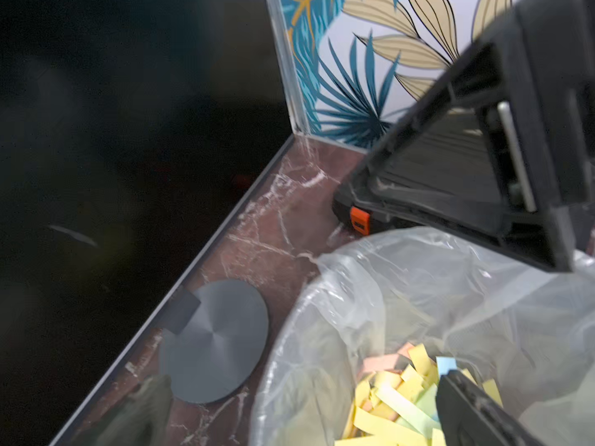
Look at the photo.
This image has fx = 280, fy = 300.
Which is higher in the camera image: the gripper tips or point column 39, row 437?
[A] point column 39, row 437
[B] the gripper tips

[B]

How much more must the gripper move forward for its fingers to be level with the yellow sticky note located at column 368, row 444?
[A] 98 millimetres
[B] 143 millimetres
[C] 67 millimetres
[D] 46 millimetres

[A]

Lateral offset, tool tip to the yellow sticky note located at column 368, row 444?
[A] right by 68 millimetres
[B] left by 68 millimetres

[A]

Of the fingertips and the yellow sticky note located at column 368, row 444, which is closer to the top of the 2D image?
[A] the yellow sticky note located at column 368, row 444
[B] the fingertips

[B]

